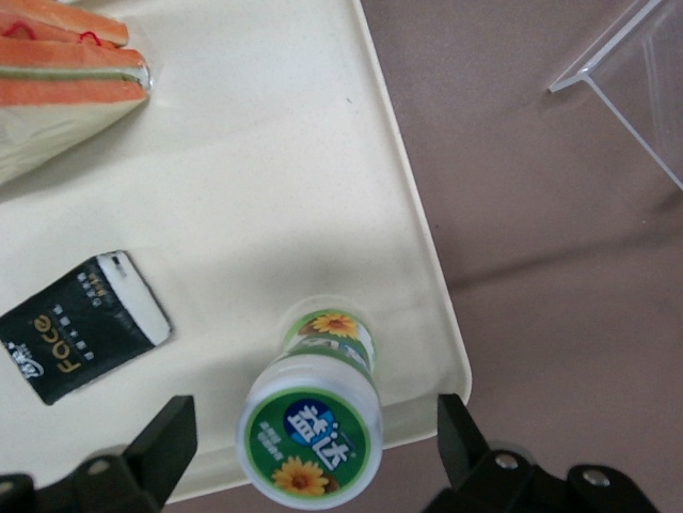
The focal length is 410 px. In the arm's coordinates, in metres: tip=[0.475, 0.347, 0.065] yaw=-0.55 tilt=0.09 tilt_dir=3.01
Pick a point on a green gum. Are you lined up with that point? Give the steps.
Green gum: at (315, 412)
Where the gripper would land: (320, 398)
Gap right in the picture ~ -0.001 m
Gap up in the picture ~ 0.001 m
Picture right, in the arm's axes = (cos(yaw), sin(yaw)) = (cos(-0.55), sin(-0.55)) = (0.853, -0.523)
Picture up, in the arm's axes = (-sin(yaw), cos(yaw)) = (0.523, 0.853)
Move = gap right * picture right + gap up * picture up = -0.001 * (0.853, -0.523) + 0.001 * (0.523, 0.853) = (0.000, 0.001) m
New position = tip + move = (0.475, 0.347) + (0.000, 0.001) = (0.475, 0.348) m
Length of the move = sqrt(0.000**2 + 0.001**2) = 0.001 m
Lined up (within 0.02 m)? 0.001 < 0.02, so yes
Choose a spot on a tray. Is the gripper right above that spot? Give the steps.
Tray: at (276, 192)
Where the gripper would land: (320, 398)
Gap right in the picture ~ -0.032 m
Gap up in the picture ~ 0.077 m
Picture right, in the arm's axes = (cos(yaw), sin(yaw)) = (cos(-0.55), sin(-0.55)) = (0.853, -0.523)
Picture up, in the arm's axes = (-sin(yaw), cos(yaw)) = (0.523, 0.853)
Move = gap right * picture right + gap up * picture up = -0.032 * (0.853, -0.523) + 0.077 * (0.523, 0.853) = (0.013, 0.082) m
New position = tip + move = (0.475, 0.347) + (0.013, 0.082) = (0.488, 0.429) m
Length of the move = sqrt(0.013**2 + 0.082**2) = 0.083 m
Lined up (within 0.02 m)? 0.083 >= 0.02, so no
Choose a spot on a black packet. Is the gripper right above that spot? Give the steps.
Black packet: at (80, 340)
Where the gripper would land: (320, 398)
Gap right in the picture ~ -0.127 m
Gap up in the picture ~ 0.006 m
Picture right, in the arm's axes = (cos(yaw), sin(yaw)) = (cos(-0.55), sin(-0.55)) = (0.853, -0.523)
Picture up, in the arm's axes = (-sin(yaw), cos(yaw)) = (0.523, 0.853)
Move = gap right * picture right + gap up * picture up = -0.127 * (0.853, -0.523) + 0.006 * (0.523, 0.853) = (-0.105, 0.072) m
New position = tip + move = (0.475, 0.347) + (-0.105, 0.072) = (0.370, 0.419) m
Length of the move = sqrt((-0.105)**2 + 0.072**2) = 0.127 m
Lined up (within 0.02 m)? 0.127 >= 0.02, so no
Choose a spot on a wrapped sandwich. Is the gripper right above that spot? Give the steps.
Wrapped sandwich: at (65, 80)
Where the gripper would land: (320, 398)
Gap right in the picture ~ -0.106 m
Gap up in the picture ~ 0.125 m
Picture right, in the arm's axes = (cos(yaw), sin(yaw)) = (cos(-0.55), sin(-0.55)) = (0.853, -0.523)
Picture up, in the arm's axes = (-sin(yaw), cos(yaw)) = (0.523, 0.853)
Move = gap right * picture right + gap up * picture up = -0.106 * (0.853, -0.523) + 0.125 * (0.523, 0.853) = (-0.025, 0.162) m
New position = tip + move = (0.475, 0.347) + (-0.025, 0.162) = (0.450, 0.509) m
Length of the move = sqrt((-0.025)**2 + 0.162**2) = 0.164 m
Lined up (within 0.02 m)? 0.164 >= 0.02, so no
